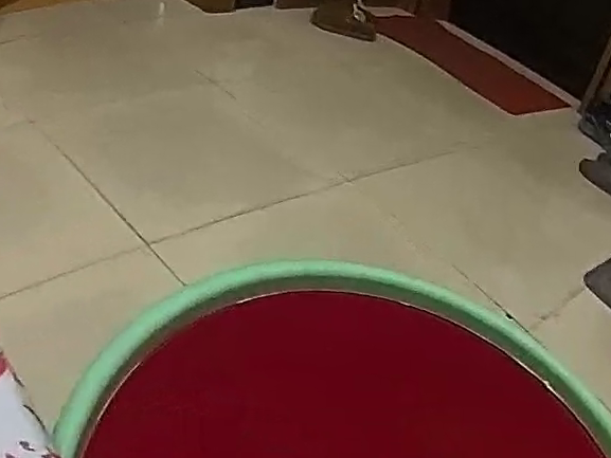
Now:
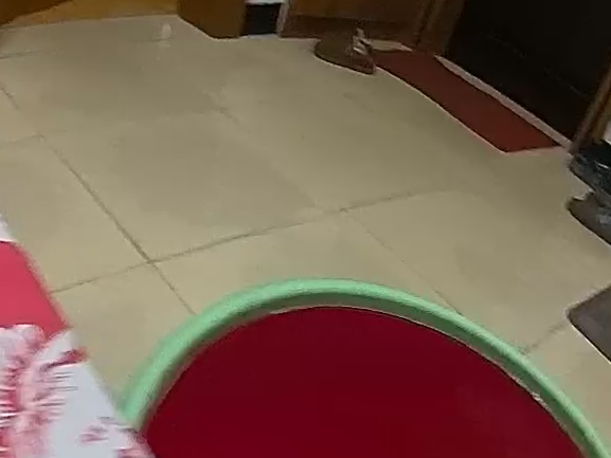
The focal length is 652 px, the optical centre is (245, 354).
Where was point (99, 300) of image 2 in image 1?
[88, 288]
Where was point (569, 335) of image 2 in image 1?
[585, 301]
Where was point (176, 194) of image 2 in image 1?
[172, 173]
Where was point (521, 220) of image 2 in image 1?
[532, 183]
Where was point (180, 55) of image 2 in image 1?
[174, 32]
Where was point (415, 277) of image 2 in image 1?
[424, 247]
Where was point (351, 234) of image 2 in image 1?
[355, 205]
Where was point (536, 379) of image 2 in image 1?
[546, 364]
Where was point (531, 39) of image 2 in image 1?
out of view
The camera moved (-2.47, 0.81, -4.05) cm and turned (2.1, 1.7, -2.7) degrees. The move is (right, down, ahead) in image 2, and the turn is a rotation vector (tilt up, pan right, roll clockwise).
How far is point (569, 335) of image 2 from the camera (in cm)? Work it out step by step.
Match in image 1: (585, 301)
Lens distortion: too large to triangulate
Depth by eye ~ 129.7 cm
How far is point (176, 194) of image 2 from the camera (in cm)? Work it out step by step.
Match in image 1: (172, 173)
Lens distortion: too large to triangulate
Depth by eye ~ 132.2 cm
